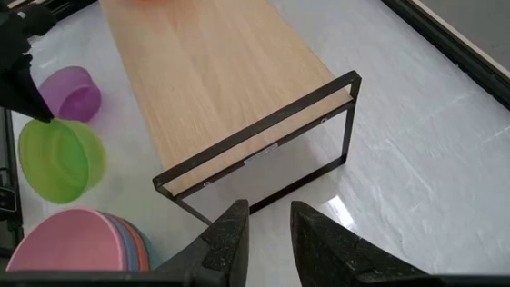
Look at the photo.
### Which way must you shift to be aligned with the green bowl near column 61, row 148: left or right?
left

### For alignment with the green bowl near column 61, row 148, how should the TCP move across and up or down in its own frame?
0.260 metres left / 0.068 metres down

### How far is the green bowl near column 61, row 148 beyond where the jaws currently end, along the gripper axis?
0.277 metres

